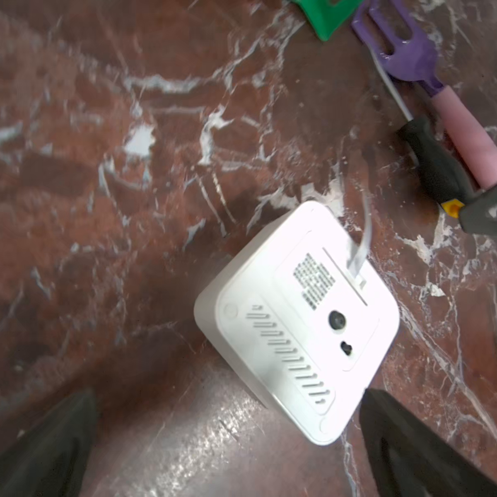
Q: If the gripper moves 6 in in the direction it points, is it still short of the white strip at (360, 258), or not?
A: No
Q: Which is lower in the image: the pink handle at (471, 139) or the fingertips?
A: The fingertips
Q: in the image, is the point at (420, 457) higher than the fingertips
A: No
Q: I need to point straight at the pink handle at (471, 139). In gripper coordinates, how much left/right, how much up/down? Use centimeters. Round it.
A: Right: 23 cm and up: 5 cm
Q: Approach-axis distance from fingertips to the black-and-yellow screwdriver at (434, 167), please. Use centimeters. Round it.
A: 17 cm
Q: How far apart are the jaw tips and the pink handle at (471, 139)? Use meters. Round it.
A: 0.31 m
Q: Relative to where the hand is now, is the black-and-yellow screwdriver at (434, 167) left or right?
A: Right
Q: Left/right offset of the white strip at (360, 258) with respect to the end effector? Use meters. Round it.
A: Right: 0.07 m
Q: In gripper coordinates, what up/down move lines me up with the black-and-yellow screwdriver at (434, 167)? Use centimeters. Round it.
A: Up: 4 cm
